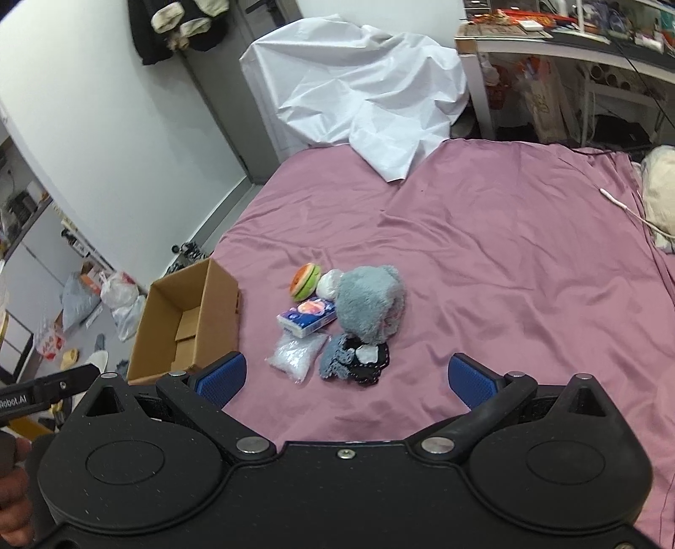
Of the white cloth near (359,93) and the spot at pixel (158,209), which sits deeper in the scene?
The spot at pixel (158,209)

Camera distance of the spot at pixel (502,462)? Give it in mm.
~47mm

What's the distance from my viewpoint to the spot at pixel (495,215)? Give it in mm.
~431mm

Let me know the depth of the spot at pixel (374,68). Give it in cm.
~73.6cm

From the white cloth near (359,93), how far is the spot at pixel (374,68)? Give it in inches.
~3.6in

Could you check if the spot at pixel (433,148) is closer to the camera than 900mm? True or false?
True

